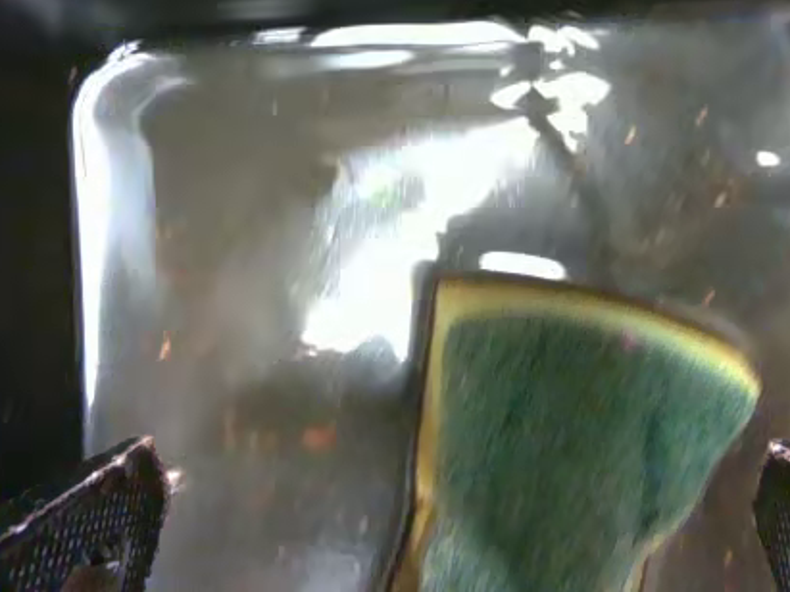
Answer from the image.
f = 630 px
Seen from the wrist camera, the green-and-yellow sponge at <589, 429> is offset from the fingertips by 0.023 meters to the right.
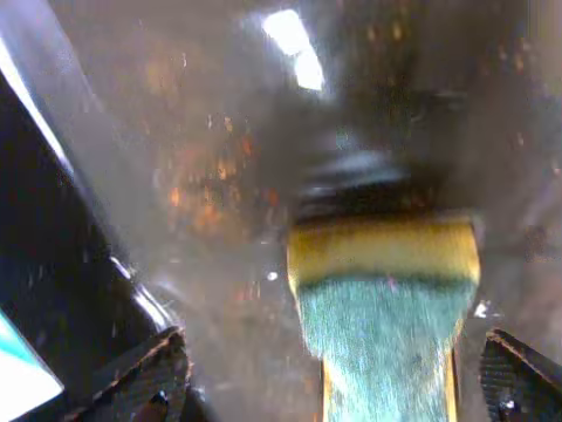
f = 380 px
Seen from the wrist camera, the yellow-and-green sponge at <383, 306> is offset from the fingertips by 0.014 meters to the right.
